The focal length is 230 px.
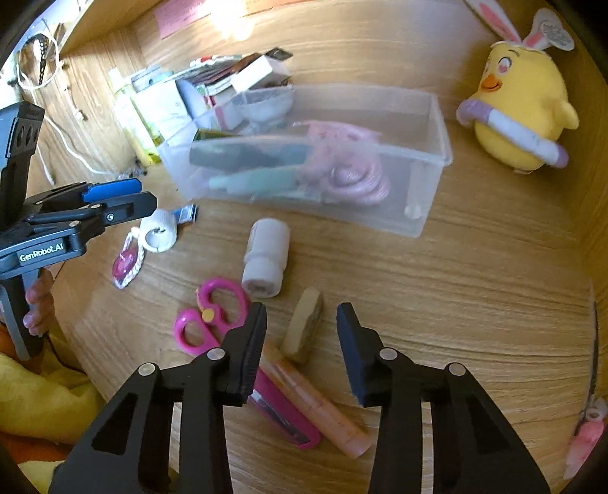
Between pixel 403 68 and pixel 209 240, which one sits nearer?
pixel 209 240

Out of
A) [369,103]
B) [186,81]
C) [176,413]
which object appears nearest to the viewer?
[176,413]

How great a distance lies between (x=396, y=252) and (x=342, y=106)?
195 mm

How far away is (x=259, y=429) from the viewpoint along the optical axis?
0.105 m

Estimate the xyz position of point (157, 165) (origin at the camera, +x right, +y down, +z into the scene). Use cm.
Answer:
(-26.7, -16.2, 36.1)

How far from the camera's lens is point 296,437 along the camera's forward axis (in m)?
0.095

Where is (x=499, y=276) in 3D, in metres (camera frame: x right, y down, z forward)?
(0.151, 0.019, 0.129)

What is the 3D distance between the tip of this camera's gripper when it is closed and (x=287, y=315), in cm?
2.1

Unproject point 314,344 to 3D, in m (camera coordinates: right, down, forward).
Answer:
(0.009, 0.055, 0.134)

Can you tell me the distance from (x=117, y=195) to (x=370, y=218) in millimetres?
219

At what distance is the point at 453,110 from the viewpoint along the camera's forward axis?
270 mm

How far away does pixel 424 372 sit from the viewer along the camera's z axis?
0.066 m

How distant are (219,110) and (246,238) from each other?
184mm

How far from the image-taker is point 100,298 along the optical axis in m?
0.189

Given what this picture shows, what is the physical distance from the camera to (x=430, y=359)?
0.112 metres

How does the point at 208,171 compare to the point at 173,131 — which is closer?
the point at 208,171

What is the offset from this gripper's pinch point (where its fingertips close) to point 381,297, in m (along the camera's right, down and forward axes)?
(0.052, -0.007, 0.014)

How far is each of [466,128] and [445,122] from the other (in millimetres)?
38

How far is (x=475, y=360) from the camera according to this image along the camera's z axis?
10.2cm

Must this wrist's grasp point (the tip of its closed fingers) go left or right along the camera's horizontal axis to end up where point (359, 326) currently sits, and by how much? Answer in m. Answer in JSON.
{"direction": "right", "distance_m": 0.024}

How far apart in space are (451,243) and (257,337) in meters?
0.156

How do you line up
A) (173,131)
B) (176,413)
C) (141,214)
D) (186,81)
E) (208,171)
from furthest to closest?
(173,131)
(186,81)
(208,171)
(141,214)
(176,413)

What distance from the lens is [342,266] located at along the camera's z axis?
164 mm

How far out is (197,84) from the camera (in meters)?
0.271

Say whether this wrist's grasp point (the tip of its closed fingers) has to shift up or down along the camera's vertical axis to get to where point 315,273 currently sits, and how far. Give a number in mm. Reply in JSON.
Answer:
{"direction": "up", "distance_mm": 22}

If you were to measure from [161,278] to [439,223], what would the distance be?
248mm

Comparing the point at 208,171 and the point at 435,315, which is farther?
the point at 208,171
